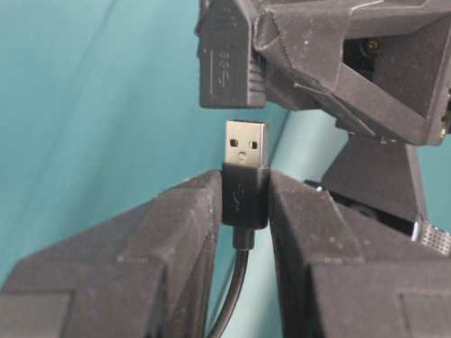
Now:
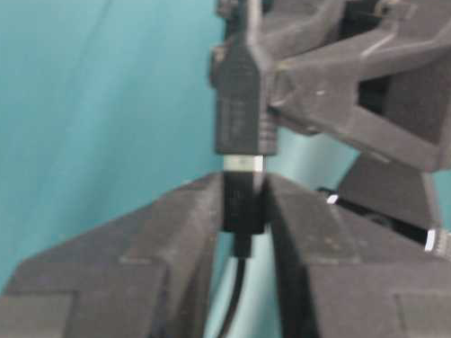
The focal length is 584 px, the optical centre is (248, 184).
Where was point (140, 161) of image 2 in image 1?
[140, 154]
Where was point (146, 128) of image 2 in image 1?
[146, 122]
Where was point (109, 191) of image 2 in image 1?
[108, 183]
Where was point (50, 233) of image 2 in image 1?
[48, 223]
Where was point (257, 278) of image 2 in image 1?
[255, 277]
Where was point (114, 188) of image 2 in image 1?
[113, 180]
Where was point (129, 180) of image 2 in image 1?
[128, 173]
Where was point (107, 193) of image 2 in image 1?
[106, 185]
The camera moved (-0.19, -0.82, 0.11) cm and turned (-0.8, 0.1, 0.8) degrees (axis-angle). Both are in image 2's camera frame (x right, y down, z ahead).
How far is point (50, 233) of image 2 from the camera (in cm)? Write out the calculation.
Match in image 1: (48, 223)
Lens distortion: small
With the camera's turn undone = (48, 223) rotated by (0.8, -0.1, -0.8) degrees = (48, 218)
Parallax in y = 218 - 233 = -15 px
Pixels from centre = 218 - 184 = 34 px
Depth = (focal length × move down - pixels from centre × move ahead) / parallax = (584 × (-0.82) - 34 × 0.11) / (-15) = (-478.88 - 3.74) / (-15) = -482.62 / (-15) = 32.2 cm
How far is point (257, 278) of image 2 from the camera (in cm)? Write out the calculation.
Match in image 1: (255, 277)
Lens distortion: small
With the camera's turn undone = (255, 277) rotated by (0.8, -0.1, -0.8) degrees = (255, 269)
Parallax in y = 269 - 278 = -9 px, too small to triangulate
Depth by eye ≈ 56.3 cm
